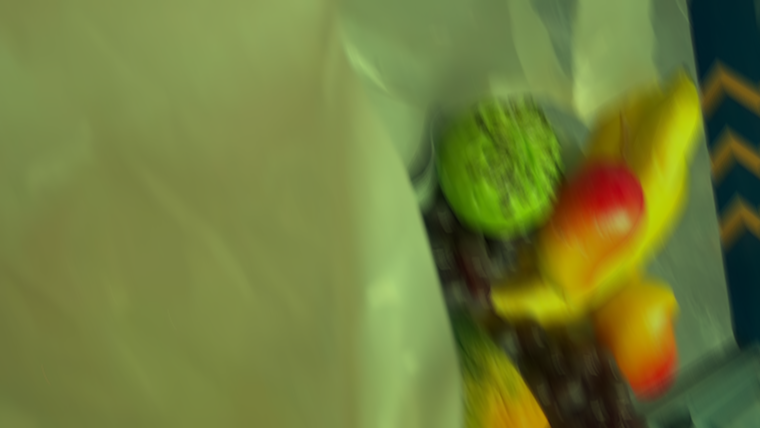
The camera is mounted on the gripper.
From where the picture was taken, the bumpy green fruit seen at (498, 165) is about 27.8 centimetres away.
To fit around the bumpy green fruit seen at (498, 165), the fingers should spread 6.6 centimetres.
